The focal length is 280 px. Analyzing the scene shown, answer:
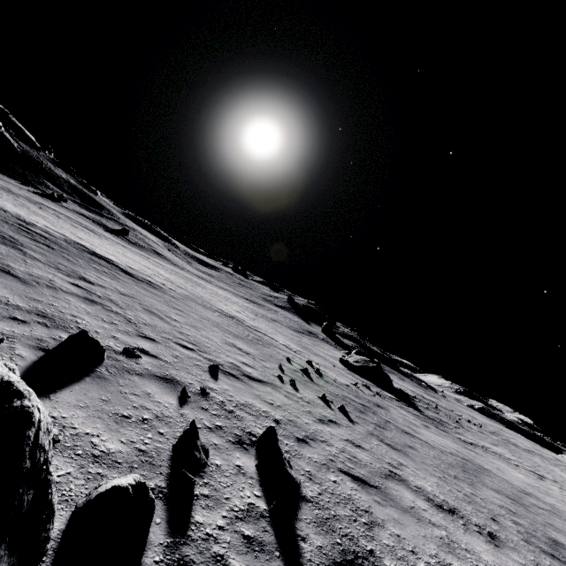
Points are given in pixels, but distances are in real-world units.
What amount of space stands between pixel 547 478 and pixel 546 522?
16587 millimetres

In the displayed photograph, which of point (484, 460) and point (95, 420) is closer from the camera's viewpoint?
point (95, 420)

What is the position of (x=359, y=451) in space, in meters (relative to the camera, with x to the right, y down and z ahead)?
(1.95, 4.30, 7.22)

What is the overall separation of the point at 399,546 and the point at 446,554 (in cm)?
116

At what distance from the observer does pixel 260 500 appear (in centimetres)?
363

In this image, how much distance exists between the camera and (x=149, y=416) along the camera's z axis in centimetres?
417

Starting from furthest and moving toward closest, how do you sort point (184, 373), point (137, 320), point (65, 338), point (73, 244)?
point (73, 244)
point (137, 320)
point (184, 373)
point (65, 338)

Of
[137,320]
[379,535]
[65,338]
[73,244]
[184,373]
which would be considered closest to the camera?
[379,535]

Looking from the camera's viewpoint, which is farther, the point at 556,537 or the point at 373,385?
the point at 373,385

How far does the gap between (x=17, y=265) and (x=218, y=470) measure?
7.88 metres

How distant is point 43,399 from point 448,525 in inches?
295

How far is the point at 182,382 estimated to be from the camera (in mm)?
5852

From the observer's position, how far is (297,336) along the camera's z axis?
3691 cm

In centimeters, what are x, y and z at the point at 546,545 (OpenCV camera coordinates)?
(694, 689, 744)

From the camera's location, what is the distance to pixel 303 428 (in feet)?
22.3

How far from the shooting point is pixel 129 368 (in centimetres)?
527

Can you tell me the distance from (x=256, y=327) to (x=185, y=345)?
13976 mm

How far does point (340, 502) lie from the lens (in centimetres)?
453

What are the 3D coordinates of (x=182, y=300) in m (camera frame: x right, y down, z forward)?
(-5.76, 0.99, 16.23)

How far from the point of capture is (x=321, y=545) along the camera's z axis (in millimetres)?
3432

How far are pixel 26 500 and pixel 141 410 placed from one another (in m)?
2.57

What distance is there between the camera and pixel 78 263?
11.7 metres

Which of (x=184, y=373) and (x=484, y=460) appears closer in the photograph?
(x=184, y=373)
